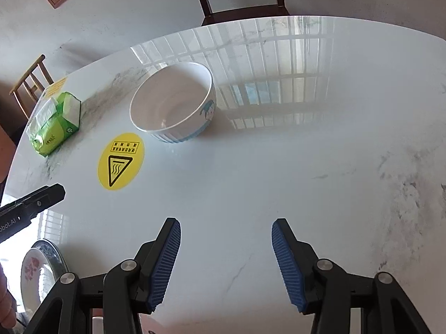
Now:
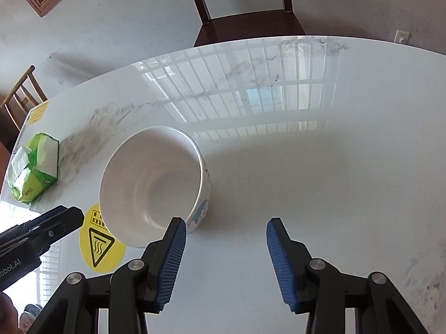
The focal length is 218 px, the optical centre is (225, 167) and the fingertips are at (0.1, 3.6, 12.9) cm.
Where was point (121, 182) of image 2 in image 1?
[147, 104]
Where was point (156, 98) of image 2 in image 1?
[169, 61]
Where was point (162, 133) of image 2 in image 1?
[180, 68]
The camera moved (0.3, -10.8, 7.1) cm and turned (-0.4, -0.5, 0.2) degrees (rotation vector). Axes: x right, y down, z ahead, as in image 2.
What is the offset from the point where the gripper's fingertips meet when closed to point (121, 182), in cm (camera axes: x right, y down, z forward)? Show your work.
Match in image 1: (147, 104)
Lens distortion: too large to triangulate
Estimated depth ≈ 21.4 cm
Right of the camera ≈ -11.1 cm
Down from the camera ≈ 1.6 cm
From the fingertips = (right, down, depth) − fingertips = (-11.1, 1.6, 21.4) − (0.1, 3.6, 12.9) = (-11.2, -2.0, 8.5) cm
Would the fingertips close on that exact spot? no
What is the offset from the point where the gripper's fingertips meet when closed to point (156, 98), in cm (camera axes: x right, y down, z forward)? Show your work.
Match in image 1: (169, 61)
Lens distortion: too large to triangulate
Estimated depth ≈ 31.4 cm
Right of the camera ≈ -10.6 cm
Down from the camera ≈ -10.7 cm
From the fingertips = (right, down, depth) − fingertips = (-10.6, -10.7, 31.4) − (0.1, 3.6, 12.9) = (-10.7, -14.3, 18.5) cm
Would the fingertips close on that exact spot? no
